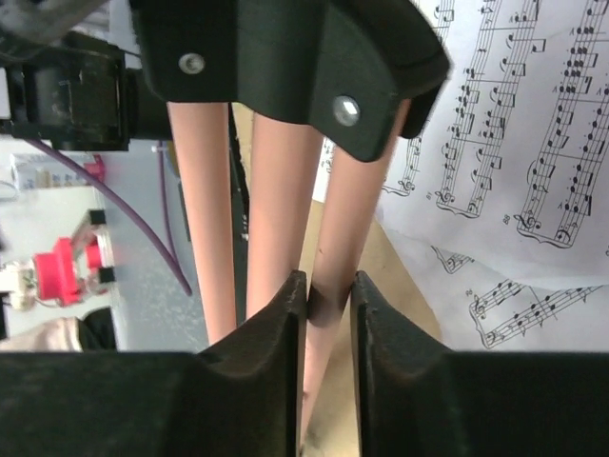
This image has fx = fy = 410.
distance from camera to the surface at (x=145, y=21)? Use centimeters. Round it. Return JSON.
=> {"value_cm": 8}
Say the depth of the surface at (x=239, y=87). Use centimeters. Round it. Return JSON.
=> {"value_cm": 10}
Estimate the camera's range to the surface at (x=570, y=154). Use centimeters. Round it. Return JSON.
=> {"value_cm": 15}
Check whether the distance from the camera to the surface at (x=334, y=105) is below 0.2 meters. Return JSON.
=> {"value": true}
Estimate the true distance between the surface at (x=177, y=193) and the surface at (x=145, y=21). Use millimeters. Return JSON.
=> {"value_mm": 415}
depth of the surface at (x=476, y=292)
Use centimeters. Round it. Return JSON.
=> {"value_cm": 19}
